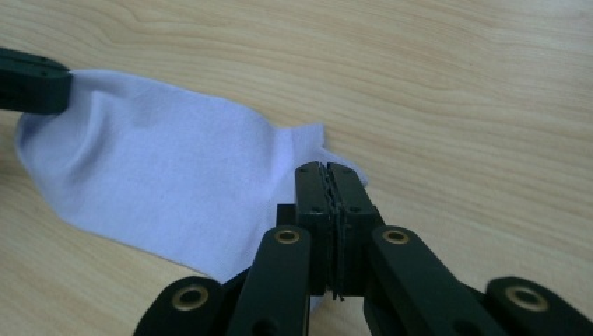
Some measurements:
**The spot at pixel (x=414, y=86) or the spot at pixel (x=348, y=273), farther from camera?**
The spot at pixel (x=414, y=86).

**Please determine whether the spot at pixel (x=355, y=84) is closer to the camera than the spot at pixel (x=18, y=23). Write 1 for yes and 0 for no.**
1

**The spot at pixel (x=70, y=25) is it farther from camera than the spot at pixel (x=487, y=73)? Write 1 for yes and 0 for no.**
1

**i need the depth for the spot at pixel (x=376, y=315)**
6.9 centimetres.

